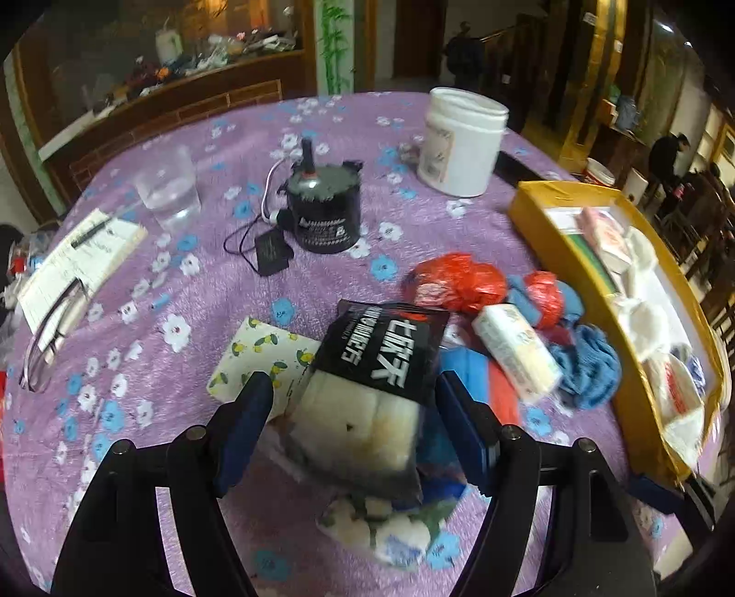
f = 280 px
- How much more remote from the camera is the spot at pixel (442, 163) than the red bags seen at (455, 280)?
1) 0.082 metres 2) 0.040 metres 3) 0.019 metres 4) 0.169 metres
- 1
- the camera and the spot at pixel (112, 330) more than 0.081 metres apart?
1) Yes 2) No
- 1
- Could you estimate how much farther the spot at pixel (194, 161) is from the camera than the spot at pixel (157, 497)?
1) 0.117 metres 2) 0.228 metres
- 2
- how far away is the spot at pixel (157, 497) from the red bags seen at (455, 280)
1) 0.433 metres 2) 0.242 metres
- 2
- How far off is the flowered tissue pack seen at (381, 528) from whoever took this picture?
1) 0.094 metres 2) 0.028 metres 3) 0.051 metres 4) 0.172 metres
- 1
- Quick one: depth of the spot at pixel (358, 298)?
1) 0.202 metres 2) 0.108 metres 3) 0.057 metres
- 1
